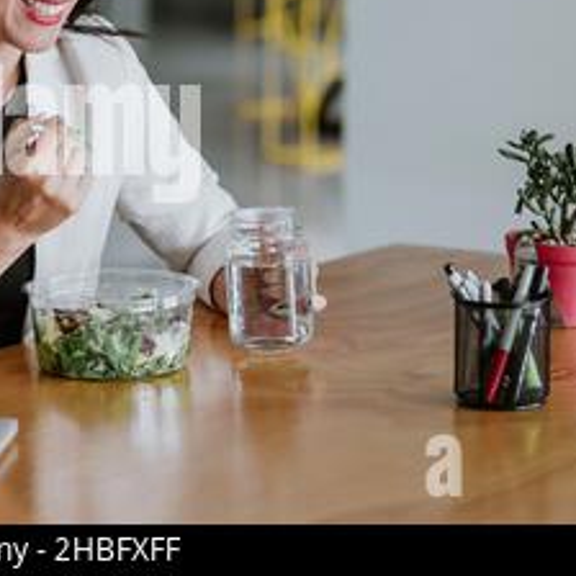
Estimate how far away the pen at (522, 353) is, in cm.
187.1
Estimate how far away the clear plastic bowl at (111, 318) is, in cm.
200.6
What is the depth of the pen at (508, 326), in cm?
187.2
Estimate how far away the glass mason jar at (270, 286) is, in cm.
211.9
